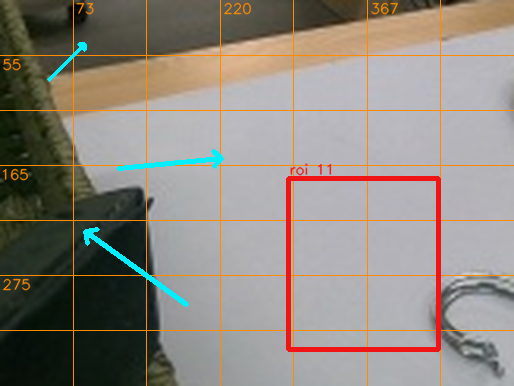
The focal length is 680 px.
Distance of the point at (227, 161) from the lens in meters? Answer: 0.422 m
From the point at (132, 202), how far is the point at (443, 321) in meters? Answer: 0.253 m
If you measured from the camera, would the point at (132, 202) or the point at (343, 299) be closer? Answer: the point at (132, 202)
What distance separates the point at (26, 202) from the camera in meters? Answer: 0.383 m
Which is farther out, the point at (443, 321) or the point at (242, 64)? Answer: the point at (242, 64)
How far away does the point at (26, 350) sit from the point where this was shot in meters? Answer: 0.069 m
